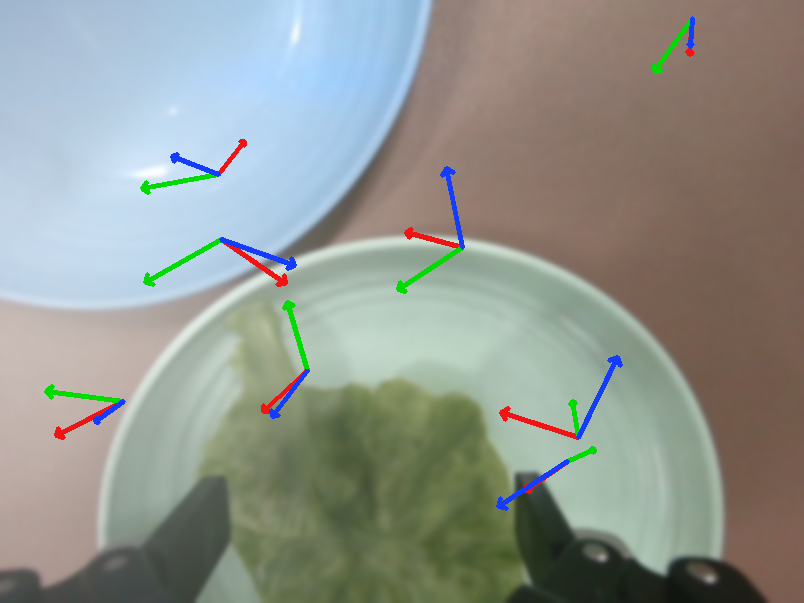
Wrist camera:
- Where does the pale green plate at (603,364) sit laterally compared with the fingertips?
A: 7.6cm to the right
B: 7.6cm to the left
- A
